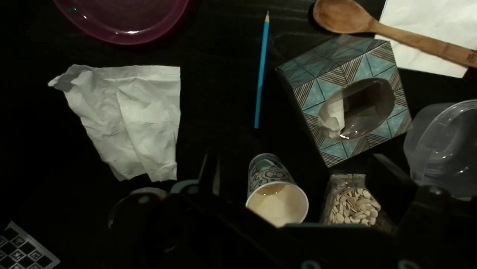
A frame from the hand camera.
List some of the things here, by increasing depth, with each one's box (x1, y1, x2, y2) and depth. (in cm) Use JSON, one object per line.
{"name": "tissue box", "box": [277, 35, 411, 167], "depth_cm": 29.3}
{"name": "pink plate", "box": [54, 0, 189, 45], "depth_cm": 38.0}
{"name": "wooden spoon", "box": [313, 0, 477, 68], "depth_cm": 39.1}
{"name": "crumpled white paper", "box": [375, 0, 477, 78], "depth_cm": 40.4}
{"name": "crumpled white paper", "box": [48, 65, 180, 181], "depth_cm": 41.8}
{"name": "paper cup", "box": [246, 153, 309, 227], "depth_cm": 43.9}
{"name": "container of pumpkin seeds", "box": [320, 174, 393, 232], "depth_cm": 48.3}
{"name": "clear plastic container", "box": [404, 100, 477, 200], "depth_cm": 48.3}

